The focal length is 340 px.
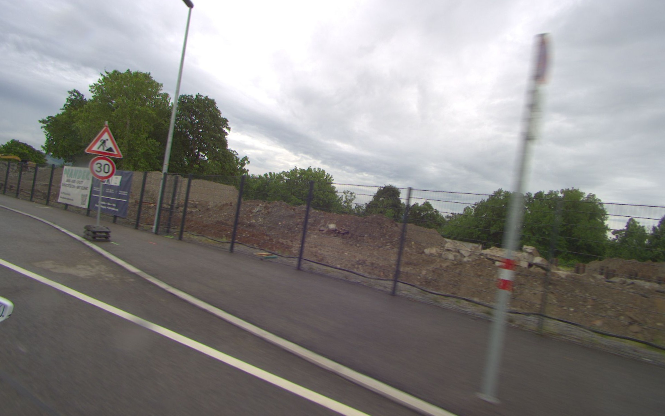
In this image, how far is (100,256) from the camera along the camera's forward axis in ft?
23.7

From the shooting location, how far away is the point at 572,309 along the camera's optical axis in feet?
41.1

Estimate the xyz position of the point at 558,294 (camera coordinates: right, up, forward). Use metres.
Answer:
(8.85, -2.91, 13.44)

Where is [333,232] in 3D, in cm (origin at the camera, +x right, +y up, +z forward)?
(-5, -104, 2444)

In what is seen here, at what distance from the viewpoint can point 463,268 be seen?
15427 millimetres

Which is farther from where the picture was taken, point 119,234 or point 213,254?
point 119,234

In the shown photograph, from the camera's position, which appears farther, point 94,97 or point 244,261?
point 94,97

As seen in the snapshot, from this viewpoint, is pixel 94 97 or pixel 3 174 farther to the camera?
pixel 94 97

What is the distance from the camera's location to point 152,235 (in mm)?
11425

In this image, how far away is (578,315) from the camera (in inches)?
482

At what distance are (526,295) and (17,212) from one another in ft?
65.9

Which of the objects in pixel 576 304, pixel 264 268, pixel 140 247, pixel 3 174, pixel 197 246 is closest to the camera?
pixel 264 268

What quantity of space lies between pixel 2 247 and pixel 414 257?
17.6m

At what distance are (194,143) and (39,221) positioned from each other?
61.1 metres

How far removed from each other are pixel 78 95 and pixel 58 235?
73333mm

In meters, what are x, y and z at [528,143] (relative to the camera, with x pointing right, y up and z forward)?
(1.75, 0.64, 3.07)

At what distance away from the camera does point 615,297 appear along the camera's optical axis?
13.0 meters

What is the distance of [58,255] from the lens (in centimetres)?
664

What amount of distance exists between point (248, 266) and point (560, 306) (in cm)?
1172

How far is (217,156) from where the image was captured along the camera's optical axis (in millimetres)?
66274

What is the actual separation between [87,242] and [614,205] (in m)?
10.8

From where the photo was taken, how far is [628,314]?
12103mm

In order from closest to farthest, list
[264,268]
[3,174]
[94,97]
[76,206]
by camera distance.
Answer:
[264,268] → [76,206] → [3,174] → [94,97]
